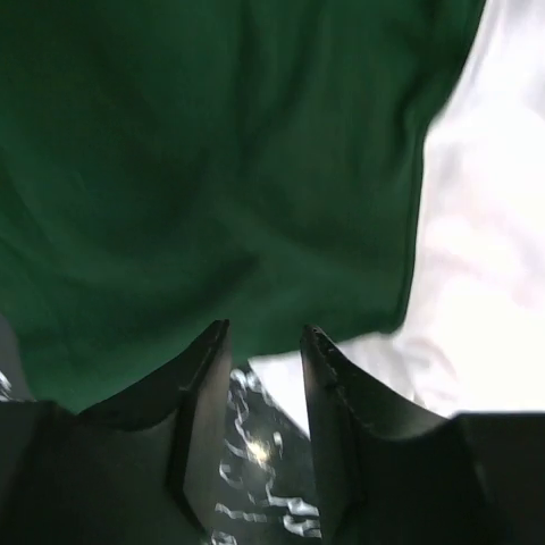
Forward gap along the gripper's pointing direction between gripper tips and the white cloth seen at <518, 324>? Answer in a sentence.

Depth-wise, along the approach, the white cloth seen at <518, 324> lies in front of the fingers by 5.8 cm.

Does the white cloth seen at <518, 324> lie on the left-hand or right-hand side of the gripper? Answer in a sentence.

To line up with the white cloth seen at <518, 324>, the gripper must shift right.

